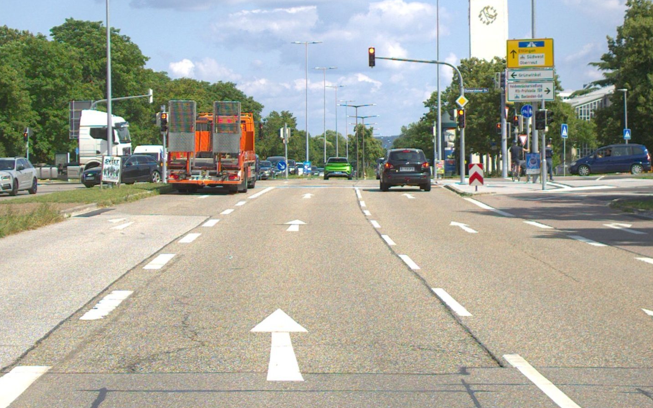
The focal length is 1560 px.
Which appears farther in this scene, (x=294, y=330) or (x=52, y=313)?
(x=52, y=313)

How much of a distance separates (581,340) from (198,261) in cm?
963

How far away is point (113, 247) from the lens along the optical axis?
24611 millimetres

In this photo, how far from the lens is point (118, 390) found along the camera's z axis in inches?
396

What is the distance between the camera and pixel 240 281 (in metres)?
18.6

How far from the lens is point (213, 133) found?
61465 millimetres

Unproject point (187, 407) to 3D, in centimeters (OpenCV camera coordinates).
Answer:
(-83, 121, 932)

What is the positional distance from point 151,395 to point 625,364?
367cm

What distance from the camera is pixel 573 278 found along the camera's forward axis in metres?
19.8

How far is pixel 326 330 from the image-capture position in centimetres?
1364

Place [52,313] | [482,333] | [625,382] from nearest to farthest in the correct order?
1. [625,382]
2. [482,333]
3. [52,313]

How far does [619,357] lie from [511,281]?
7.03 metres

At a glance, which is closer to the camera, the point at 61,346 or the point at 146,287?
the point at 61,346

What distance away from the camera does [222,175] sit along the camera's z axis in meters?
53.1

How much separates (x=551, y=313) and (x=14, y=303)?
536 centimetres

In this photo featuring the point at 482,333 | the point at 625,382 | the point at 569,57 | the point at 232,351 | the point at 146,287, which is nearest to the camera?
the point at 625,382

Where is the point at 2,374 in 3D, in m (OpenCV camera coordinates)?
(-2.25, 1.18, 10.85)

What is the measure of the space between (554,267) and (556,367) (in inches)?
409

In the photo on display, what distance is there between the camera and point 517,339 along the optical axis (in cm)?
1311

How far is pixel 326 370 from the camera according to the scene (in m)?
11.0

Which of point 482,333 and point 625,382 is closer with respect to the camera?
point 625,382

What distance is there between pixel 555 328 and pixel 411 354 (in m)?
2.35

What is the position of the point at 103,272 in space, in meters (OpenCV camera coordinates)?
(-2.85, 0.87, 19.89)
